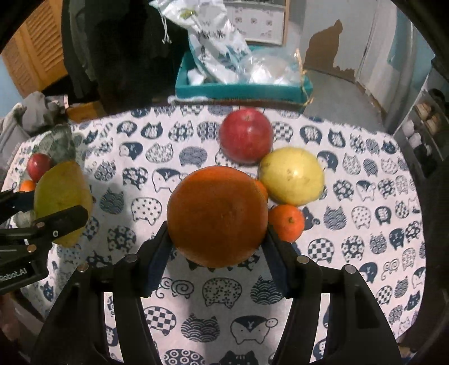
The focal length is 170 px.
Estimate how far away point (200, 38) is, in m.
0.332
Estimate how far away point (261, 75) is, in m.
0.378
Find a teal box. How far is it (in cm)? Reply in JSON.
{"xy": [256, 91], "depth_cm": 37.0}
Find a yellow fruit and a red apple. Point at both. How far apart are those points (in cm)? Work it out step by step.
Yellow fruit: at (290, 173), depth: about 16.8 cm
Red apple: at (245, 133), depth: about 19.0 cm
Difference across the image: about 6.3 cm
Depth difference = 19.0 - 16.8 = 2.2 cm
Straight-line distance = sqrt(difference across the image^2 + depth difference^2) = sqrt(6.3^2 + 2.2^2) = 6.7 cm
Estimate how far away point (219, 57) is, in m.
0.377
